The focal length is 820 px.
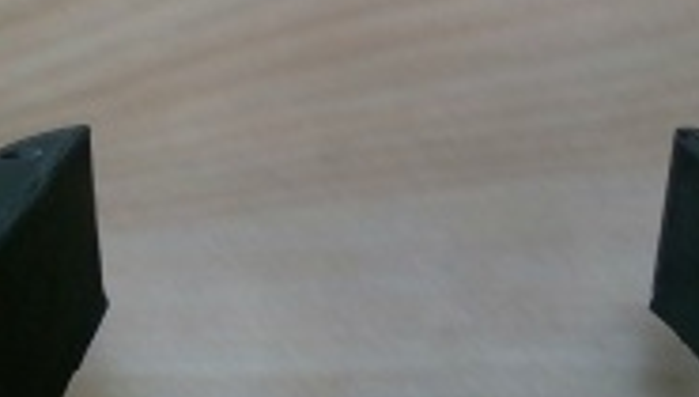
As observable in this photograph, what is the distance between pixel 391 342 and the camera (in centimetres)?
12.8

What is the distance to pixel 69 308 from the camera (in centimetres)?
8.6

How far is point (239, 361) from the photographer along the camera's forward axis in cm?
13.3

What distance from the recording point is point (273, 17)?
0.166 m

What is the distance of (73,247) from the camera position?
0.087 m

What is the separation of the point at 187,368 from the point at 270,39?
67 mm

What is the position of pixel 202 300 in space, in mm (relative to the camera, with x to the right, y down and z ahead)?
(-25, 17, 140)

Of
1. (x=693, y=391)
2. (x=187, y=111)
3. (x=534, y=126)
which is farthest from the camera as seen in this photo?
(x=187, y=111)

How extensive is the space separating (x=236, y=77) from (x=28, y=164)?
8.2 cm

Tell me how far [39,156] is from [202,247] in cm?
6.2

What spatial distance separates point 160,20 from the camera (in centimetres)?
17.4

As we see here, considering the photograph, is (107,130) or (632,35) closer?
(632,35)

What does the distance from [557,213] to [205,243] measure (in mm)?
60

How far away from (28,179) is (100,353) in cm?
6.7

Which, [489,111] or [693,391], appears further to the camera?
[489,111]

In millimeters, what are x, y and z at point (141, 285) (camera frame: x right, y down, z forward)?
(-37, 15, 144)

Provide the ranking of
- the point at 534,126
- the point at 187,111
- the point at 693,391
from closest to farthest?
1. the point at 693,391
2. the point at 534,126
3. the point at 187,111

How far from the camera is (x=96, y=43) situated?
0.576ft

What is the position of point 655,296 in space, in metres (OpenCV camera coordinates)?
(0.043, 0.014, 0.119)

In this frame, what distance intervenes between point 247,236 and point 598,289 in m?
0.058

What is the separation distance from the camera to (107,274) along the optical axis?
14.7cm

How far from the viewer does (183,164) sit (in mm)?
154
